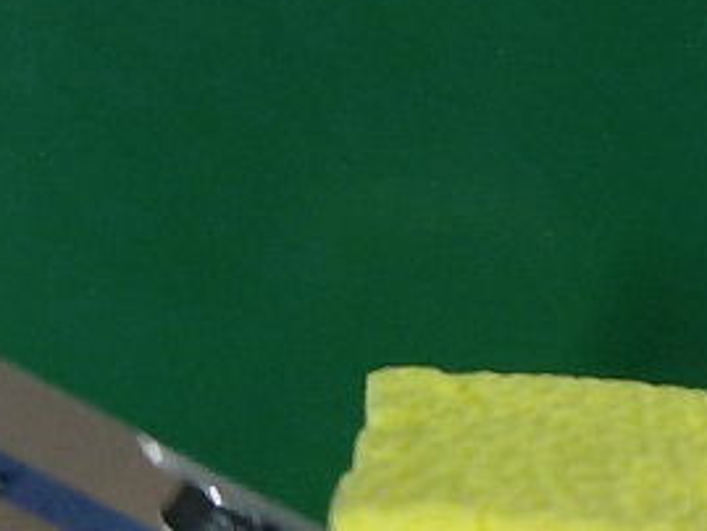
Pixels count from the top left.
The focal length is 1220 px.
the point at [6, 109] depth (from camera): 0.216 m
the point at [498, 285] observed depth: 0.223 m
camera range to the point at [482, 9]: 0.213 m
the point at [356, 319] depth from viewpoint: 0.224 m
the point at [180, 440] depth from viewpoint: 0.226 m
line length the point at [482, 9] to the point at [356, 319]: 0.061 m
distance camera to the point at [314, 182]: 0.219 m
the point at [61, 306] depth estimate: 0.221 m
